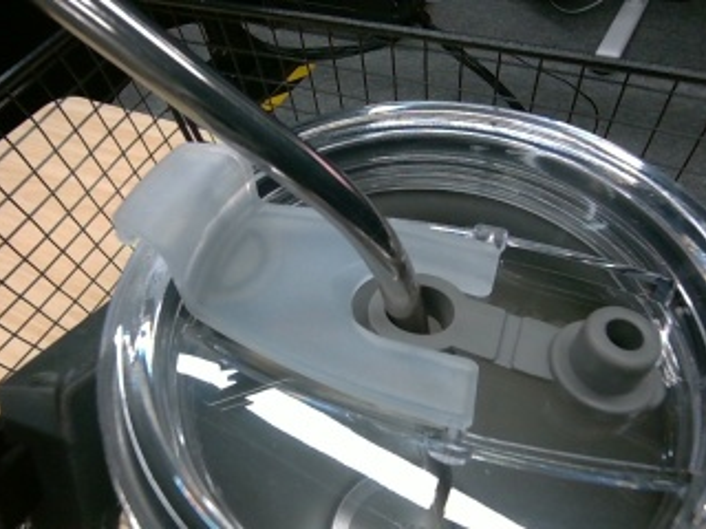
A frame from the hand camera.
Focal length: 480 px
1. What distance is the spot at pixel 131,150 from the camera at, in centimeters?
39.7 cm
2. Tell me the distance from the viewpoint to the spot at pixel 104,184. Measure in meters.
0.380 m
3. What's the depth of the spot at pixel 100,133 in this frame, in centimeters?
42.0 cm
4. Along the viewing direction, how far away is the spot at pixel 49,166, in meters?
0.402 m
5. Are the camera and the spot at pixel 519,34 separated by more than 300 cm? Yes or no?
No
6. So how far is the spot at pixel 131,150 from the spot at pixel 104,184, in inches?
1.4 in
